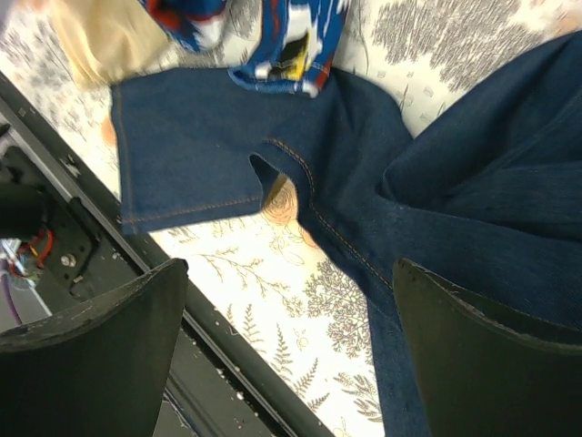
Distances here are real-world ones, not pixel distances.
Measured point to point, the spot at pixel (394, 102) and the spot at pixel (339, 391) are 22.0 centimeters apart.
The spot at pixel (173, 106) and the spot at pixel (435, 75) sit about 22.8 centimeters from each other.
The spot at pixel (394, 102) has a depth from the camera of 25.0 centimeters.
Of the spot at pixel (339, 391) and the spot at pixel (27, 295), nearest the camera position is the spot at pixel (339, 391).
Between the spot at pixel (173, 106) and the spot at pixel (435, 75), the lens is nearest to the spot at pixel (435, 75).
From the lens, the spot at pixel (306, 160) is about 22.9 centimeters away.
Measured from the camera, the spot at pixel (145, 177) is 35.2 centimeters away.
